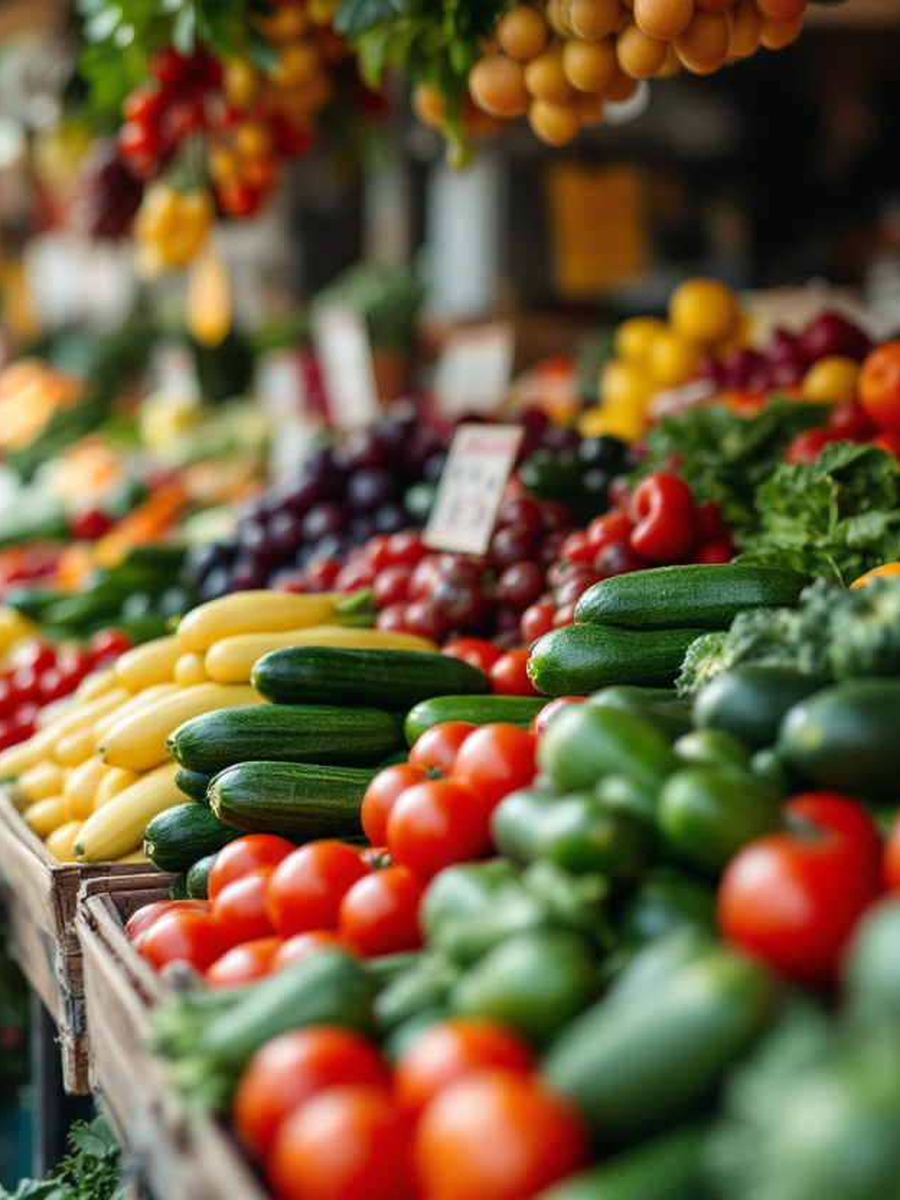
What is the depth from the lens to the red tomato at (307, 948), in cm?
170.7
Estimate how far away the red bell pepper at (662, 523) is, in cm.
276.6
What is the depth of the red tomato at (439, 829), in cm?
175.6
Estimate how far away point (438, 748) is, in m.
2.06
